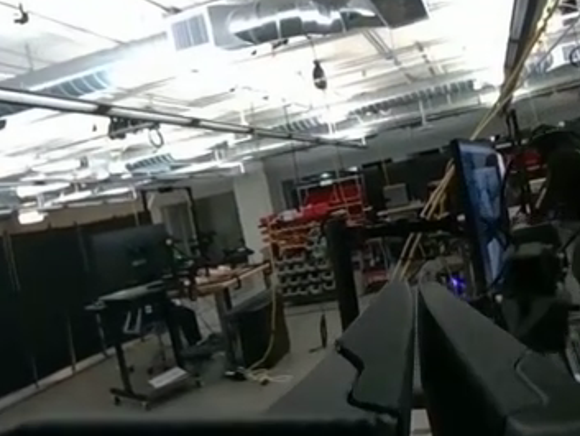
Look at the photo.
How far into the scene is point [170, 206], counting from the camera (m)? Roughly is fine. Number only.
5.8
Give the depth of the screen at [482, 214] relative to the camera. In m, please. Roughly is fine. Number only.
1.1
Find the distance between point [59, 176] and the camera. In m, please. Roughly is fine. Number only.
5.7
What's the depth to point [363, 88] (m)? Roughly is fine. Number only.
5.3
